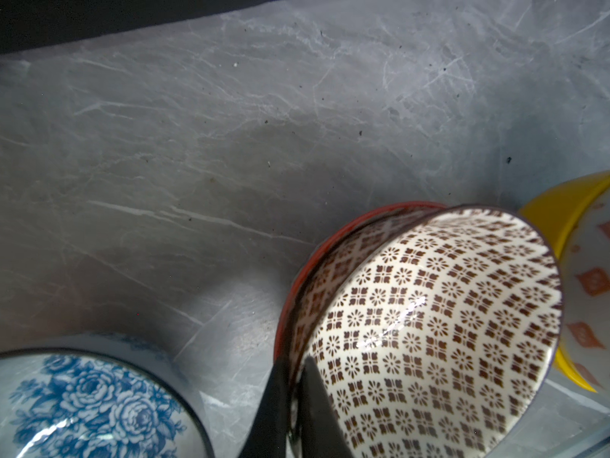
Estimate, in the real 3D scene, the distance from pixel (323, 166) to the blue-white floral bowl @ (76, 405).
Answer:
approximately 18.0 cm
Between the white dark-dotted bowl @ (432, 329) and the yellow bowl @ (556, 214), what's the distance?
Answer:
approximately 8.1 cm
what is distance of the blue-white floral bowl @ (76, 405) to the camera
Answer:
approximately 13.1 cm
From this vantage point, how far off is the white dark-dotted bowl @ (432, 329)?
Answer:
approximately 13.6 cm
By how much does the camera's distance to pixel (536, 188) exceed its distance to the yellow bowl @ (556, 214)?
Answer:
approximately 5.7 cm
